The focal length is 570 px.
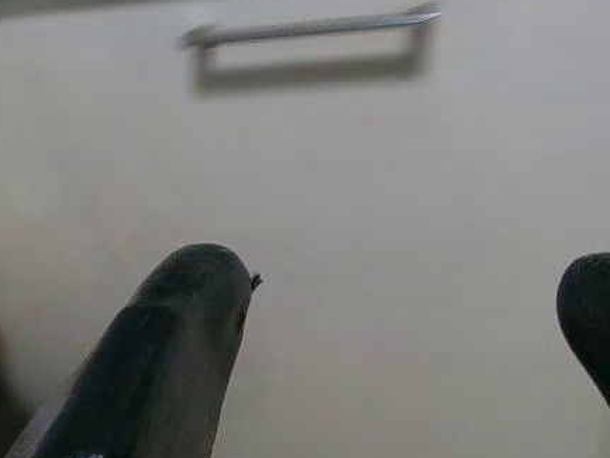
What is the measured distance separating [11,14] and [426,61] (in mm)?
360

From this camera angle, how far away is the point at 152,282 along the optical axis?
0.279ft

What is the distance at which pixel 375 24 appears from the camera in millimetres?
409

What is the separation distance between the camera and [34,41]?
20.64 inches

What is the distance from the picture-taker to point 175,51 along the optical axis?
479 millimetres

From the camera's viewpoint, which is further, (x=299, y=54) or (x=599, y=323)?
(x=299, y=54)

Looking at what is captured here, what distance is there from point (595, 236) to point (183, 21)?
0.378 meters

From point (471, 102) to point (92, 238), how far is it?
42.6cm

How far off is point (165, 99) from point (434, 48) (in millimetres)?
236

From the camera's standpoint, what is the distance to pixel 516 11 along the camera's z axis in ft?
1.259

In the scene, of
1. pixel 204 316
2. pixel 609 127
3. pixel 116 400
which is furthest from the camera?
pixel 609 127

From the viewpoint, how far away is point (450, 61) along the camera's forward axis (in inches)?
16.29

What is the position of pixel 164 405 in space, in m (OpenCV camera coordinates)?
(-0.016, 0.020, 0.065)

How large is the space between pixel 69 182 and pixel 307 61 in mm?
299

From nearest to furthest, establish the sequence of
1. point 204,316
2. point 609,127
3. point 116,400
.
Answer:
1. point 116,400
2. point 204,316
3. point 609,127

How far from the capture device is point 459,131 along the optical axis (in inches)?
17.38

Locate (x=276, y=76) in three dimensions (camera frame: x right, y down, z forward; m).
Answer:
(-0.022, -0.121, 0.460)

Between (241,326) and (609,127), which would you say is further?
(609,127)

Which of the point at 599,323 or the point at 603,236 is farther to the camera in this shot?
the point at 603,236

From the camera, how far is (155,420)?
2.47 inches

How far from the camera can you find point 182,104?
19.84 inches

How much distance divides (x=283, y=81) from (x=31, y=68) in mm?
244

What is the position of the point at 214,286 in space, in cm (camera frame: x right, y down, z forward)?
(-1.4, 0.9, 9.0)
